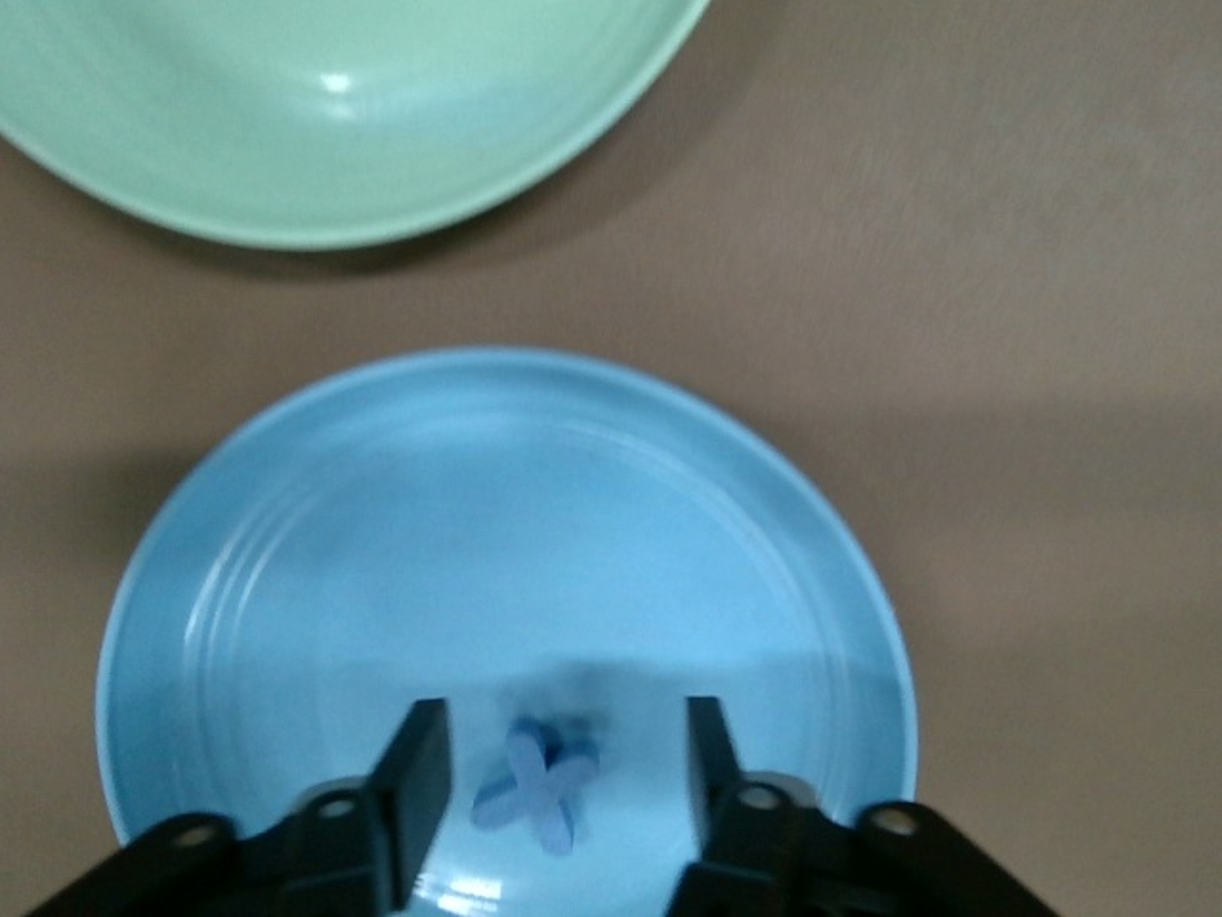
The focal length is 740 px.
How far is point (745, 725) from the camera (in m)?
0.19
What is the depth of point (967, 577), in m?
0.20
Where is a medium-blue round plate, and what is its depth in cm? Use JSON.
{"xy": [506, 533], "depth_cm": 19.0}
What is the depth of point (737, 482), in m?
0.18
